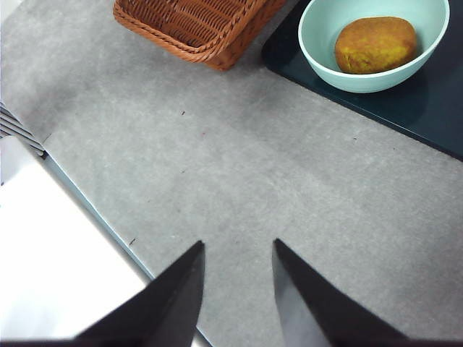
Teleop check: in the wrist view, should I jog up or down to line up with the brown oval fruit seen at [373, 45], and how far, in m? Roughly is fine. Return JSON. Positive means down.

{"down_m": -0.07}

Along the approach vector, what's the offset from the TCP to the brown oval fruit seen at [373, 45], in m? Roughly is fine. Return JSON.

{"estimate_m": 0.20}

Where does the bowl seen at [325, 17] lie vertically with respect to the gripper's line of approach, according to the wrist camera, in m? Roughly is fine. Return JSON. Positive means down.

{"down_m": -0.10}

How far does the hand need to go straight ahead to be even with the basket seen at [207, 32], in m? Roughly is fine. Return JSON.

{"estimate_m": 0.35}

Please estimate how far the bowl seen at [325, 17] lies ahead of the gripper tips along its pointing axis. I need it in m. Roughly is fine. Return JSON.

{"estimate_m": 0.25}

With respect to the gripper, is the brown oval fruit seen at [373, 45] located on the left or on the right? Return JSON.

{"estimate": "right"}

how to center the jaws on the basket seen at [207, 32]? left or right, up or down, how much
I need it in m. Roughly is fine. Return JSON. Count right and down as positive.

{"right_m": -0.04, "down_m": -0.09}

